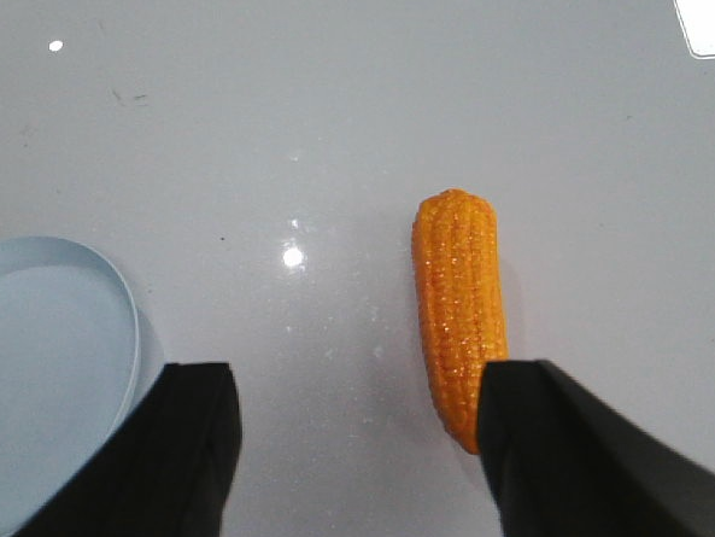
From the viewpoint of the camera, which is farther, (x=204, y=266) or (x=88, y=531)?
(x=204, y=266)

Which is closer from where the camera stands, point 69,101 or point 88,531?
point 88,531

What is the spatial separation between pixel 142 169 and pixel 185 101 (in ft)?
0.216

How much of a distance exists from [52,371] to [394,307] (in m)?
0.204

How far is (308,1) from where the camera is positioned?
1.579ft

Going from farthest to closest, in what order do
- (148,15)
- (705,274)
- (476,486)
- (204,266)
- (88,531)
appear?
(148,15) > (204,266) > (705,274) > (476,486) > (88,531)

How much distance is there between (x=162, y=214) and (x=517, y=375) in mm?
335

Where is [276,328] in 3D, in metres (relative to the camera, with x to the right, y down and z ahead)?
(-0.047, 0.035, 0.344)

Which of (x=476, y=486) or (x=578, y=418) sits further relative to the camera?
(x=476, y=486)

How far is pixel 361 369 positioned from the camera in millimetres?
326

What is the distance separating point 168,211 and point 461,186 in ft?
0.637

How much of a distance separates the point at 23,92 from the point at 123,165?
0.441 feet

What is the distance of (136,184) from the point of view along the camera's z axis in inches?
16.19

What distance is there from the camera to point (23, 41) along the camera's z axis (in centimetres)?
50.7

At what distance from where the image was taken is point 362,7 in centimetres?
46.9

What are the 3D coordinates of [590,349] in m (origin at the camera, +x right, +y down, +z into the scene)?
(0.121, 0.042, 0.316)

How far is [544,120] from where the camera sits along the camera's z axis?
0.391 m

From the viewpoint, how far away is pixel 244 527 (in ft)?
0.972

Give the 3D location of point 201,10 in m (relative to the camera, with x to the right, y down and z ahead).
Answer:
(-0.131, -0.218, 0.495)

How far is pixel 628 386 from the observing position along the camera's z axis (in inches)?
12.00

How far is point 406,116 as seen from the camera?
16.06 inches

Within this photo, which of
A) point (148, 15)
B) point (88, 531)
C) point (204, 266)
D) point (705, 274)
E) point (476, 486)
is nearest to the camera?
point (88, 531)

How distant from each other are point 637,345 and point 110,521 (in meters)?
0.296
